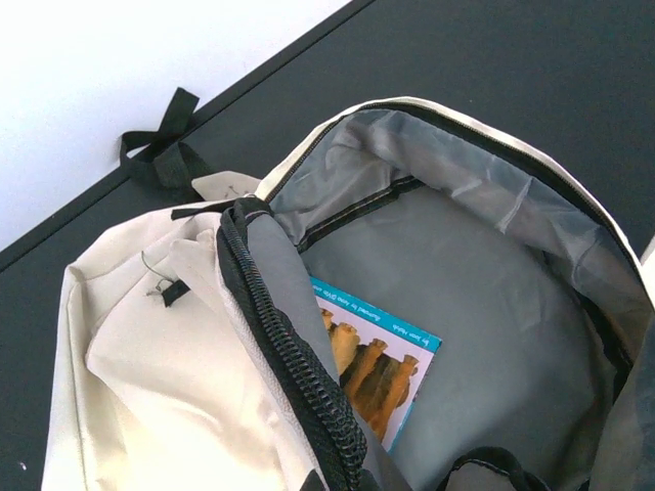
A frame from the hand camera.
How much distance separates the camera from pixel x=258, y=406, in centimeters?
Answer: 31.7 centimeters.
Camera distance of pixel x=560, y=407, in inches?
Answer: 11.4 inches.
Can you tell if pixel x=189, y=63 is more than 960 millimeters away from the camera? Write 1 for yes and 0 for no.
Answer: 0
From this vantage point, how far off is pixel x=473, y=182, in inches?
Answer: 12.0 inches.
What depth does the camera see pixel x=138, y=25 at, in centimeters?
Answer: 41.1 centimeters.
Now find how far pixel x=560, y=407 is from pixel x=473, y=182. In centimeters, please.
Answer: 16.2 centimeters.
